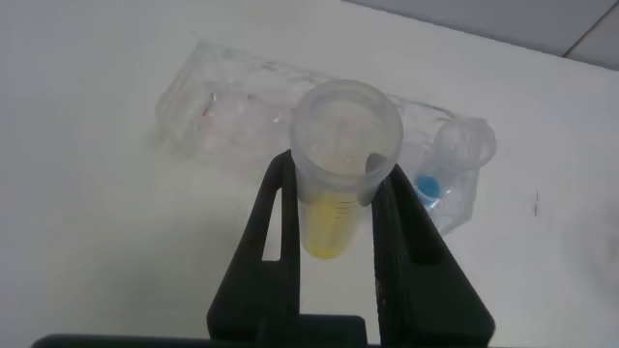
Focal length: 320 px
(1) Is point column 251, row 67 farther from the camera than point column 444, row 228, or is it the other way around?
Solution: Point column 251, row 67
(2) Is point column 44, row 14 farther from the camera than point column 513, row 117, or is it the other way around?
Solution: Point column 44, row 14
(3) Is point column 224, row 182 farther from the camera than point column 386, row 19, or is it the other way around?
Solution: Point column 386, row 19
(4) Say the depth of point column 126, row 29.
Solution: 0.372 m
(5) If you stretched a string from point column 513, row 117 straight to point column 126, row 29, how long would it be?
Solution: 0.446 m
